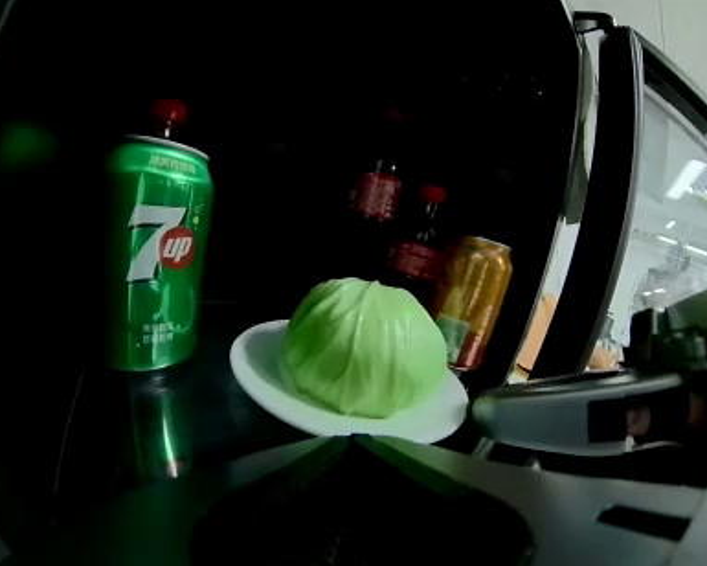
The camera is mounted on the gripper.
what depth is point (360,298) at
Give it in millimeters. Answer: 140 mm
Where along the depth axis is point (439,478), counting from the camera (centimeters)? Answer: 6.1 cm
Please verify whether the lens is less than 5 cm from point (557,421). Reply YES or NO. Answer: NO
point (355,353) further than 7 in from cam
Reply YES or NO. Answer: NO
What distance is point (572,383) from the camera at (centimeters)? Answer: 11.4 cm
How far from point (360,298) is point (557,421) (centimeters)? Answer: 11.6 cm
